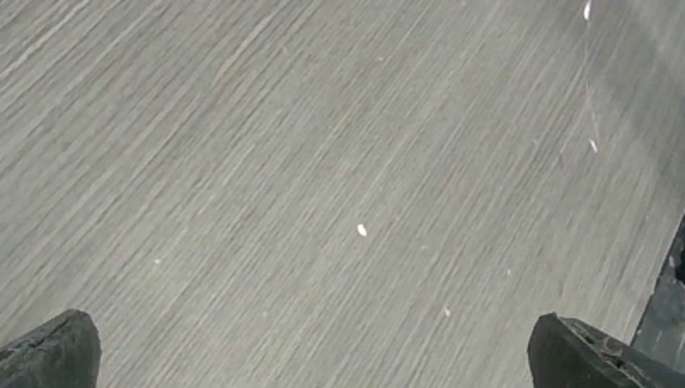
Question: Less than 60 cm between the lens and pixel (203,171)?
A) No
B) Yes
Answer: B

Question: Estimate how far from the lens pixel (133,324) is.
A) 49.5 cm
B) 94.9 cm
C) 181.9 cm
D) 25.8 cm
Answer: D

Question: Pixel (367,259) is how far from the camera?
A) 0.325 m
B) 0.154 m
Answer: A

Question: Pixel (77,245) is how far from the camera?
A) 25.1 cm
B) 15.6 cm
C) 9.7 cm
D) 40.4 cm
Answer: A

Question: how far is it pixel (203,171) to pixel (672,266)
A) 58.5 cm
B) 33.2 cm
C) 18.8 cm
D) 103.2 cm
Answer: B

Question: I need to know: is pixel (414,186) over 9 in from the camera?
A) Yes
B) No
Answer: A

